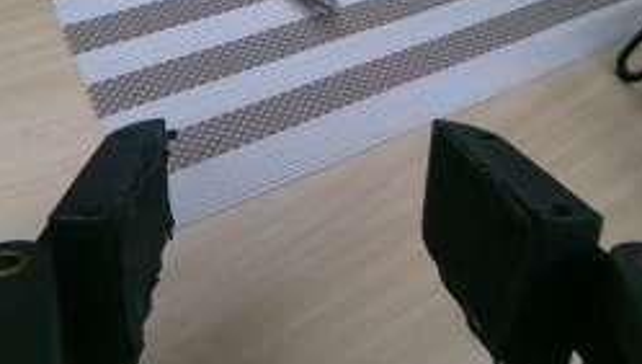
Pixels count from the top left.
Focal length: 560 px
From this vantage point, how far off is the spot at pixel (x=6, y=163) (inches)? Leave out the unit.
5.4
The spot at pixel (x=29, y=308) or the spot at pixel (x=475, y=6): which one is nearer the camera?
spot at pixel (x=29, y=308)
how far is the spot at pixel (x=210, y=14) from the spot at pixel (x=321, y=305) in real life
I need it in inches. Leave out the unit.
3.8
